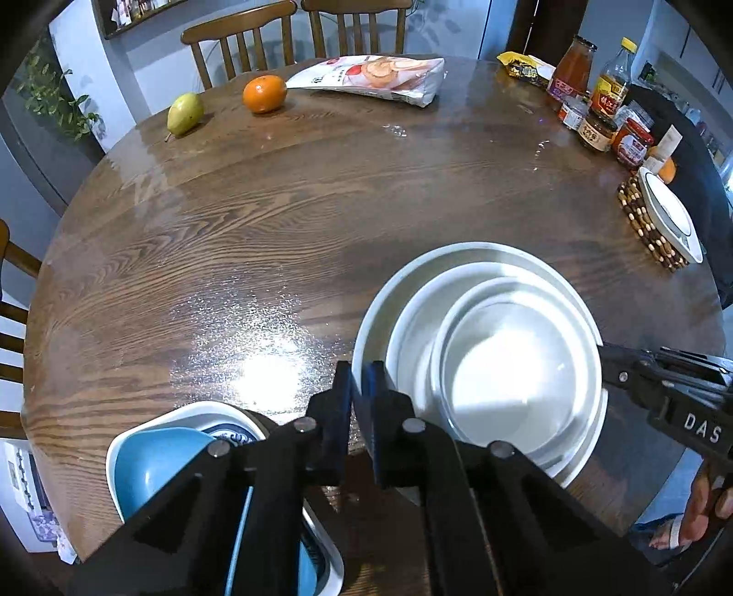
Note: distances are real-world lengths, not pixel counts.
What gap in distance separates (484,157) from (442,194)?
0.312ft

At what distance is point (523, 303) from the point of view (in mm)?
129

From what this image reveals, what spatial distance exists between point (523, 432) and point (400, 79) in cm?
37.8

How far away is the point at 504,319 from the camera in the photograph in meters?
0.132

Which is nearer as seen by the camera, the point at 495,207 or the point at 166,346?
the point at 166,346

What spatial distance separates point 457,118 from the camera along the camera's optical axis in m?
0.306

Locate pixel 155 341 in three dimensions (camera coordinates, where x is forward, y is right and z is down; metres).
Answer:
(0.175, -0.170, 0.033)

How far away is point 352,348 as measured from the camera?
0.589 ft

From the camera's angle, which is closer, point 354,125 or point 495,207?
point 495,207

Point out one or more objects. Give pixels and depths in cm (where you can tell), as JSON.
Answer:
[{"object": "white patterned dish", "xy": [220, 412], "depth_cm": 13.5}, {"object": "white plate", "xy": [669, 215]}, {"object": "blue bowl", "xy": [151, 463]}, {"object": "pear", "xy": [184, 112], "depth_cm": 26.5}, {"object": "round wooden table", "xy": [275, 220], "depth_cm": 22.2}, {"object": "snack bag", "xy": [370, 78], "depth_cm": 28.1}]

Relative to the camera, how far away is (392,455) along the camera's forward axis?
0.070 meters

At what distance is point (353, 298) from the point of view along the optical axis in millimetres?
194

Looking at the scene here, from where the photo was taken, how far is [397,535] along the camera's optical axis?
0.128 meters

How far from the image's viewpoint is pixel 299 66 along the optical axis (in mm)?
391

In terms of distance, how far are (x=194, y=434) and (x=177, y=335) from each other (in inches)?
3.67

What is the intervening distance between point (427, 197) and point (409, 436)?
213 millimetres

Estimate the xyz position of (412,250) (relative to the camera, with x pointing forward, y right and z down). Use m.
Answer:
(0.212, 0.034, -0.038)

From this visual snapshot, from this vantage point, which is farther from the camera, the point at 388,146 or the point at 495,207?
the point at 388,146
